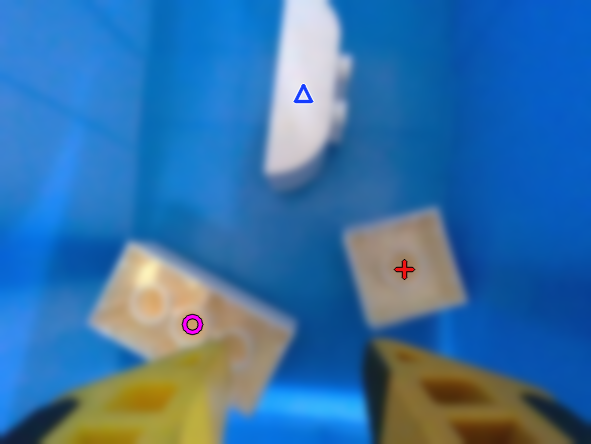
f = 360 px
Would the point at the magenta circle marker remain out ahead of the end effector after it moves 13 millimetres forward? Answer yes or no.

Yes.

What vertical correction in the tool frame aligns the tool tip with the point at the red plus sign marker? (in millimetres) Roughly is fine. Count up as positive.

7

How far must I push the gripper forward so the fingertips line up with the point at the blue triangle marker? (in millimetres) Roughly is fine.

55

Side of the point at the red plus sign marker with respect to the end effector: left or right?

right

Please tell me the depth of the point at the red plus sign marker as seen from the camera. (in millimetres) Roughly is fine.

119

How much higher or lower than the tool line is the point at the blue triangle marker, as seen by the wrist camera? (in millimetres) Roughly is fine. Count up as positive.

59

